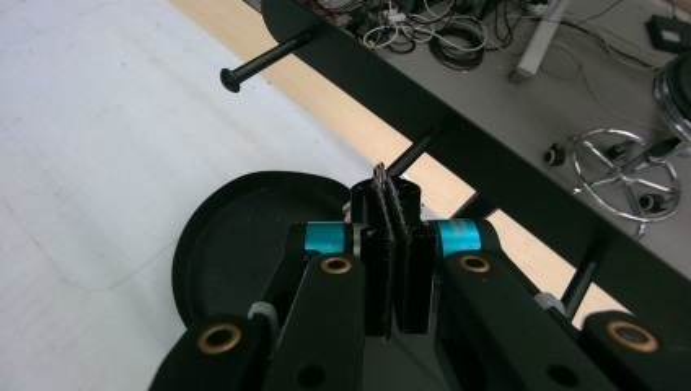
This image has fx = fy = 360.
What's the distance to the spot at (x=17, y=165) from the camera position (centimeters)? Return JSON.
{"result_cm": 29.8}
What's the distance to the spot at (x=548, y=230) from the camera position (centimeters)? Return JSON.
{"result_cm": 11.9}
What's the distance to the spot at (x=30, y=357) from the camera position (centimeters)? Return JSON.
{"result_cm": 23.7}
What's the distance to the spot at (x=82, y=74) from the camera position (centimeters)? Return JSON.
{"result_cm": 34.8}
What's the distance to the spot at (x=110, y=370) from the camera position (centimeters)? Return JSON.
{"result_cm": 23.8}
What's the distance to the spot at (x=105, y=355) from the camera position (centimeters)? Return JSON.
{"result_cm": 24.1}
